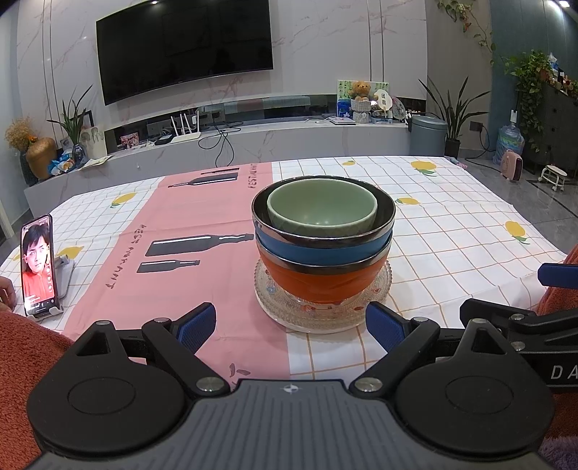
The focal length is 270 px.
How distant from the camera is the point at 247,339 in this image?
253 millimetres

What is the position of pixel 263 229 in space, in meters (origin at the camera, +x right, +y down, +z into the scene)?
(-0.020, -0.009, 0.208)

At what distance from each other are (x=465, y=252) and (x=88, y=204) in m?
0.862

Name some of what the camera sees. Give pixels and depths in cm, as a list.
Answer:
- stand (64, 276): 33.1 cm

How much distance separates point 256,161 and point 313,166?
1080 millimetres

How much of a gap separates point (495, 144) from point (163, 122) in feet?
9.201

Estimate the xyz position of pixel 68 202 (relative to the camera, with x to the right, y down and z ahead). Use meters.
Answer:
(-0.699, -0.121, 0.634)

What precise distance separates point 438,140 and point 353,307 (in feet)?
5.197

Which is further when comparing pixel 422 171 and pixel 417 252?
pixel 422 171

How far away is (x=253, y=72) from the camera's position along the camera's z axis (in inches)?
60.64

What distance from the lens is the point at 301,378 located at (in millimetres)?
215

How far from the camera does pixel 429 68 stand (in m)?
1.515

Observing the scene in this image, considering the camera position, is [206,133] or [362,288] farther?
[206,133]

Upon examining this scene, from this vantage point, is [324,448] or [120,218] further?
[120,218]

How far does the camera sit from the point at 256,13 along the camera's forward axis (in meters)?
1.216

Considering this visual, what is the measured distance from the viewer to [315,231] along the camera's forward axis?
7.73 inches

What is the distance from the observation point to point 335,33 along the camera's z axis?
1.398 meters

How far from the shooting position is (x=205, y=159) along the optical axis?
5.234ft
